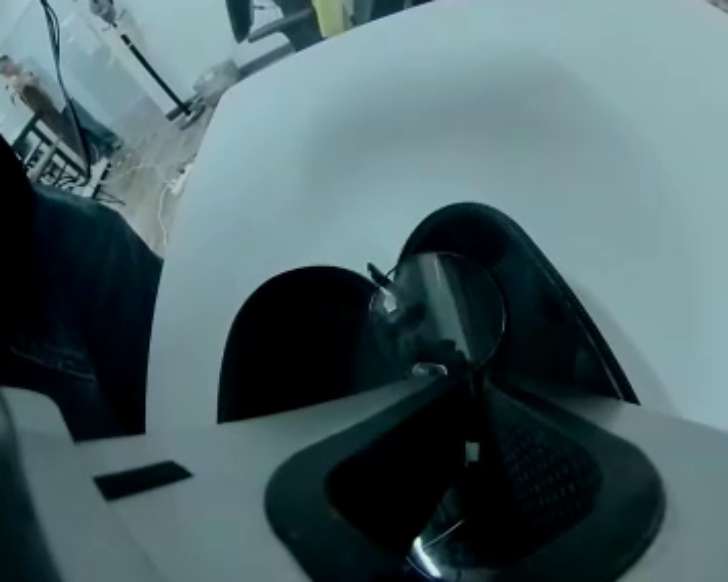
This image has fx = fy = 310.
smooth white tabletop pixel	<694, 175>
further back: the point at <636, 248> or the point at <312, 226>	point at <312, 226>
